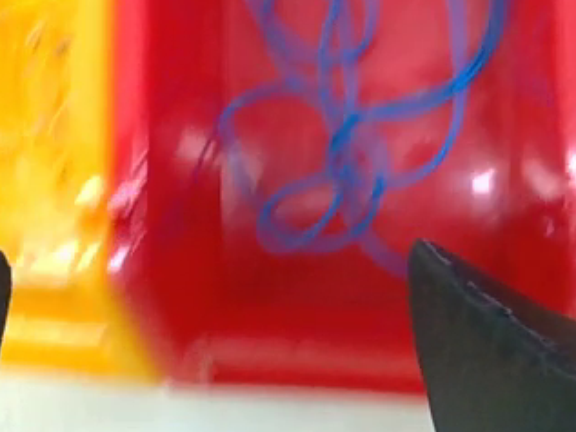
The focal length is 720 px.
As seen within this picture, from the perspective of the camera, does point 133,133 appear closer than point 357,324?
Yes

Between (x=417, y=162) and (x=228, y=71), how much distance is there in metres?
0.072

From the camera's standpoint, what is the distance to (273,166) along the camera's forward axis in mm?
249

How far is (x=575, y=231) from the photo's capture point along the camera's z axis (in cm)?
17.5

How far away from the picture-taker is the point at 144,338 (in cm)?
19.6

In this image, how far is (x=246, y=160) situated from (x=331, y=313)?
0.197 feet

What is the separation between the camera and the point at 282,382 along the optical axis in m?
0.212

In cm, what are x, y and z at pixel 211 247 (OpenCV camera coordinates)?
(-2.6, 1.0, 23.8)

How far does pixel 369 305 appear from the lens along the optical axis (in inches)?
9.60

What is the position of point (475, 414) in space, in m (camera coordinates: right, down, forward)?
(0.029, 0.030, 0.115)

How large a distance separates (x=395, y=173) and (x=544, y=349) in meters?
0.153

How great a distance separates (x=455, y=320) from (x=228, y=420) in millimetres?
157

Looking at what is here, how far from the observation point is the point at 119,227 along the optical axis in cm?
18.2

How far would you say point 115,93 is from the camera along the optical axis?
7.24 inches

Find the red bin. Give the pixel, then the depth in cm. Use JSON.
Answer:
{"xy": [173, 95], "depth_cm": 20.4}

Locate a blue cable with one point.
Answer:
(373, 113)

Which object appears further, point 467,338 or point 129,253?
point 129,253

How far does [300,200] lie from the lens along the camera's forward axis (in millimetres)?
248

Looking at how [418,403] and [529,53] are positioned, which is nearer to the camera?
[529,53]
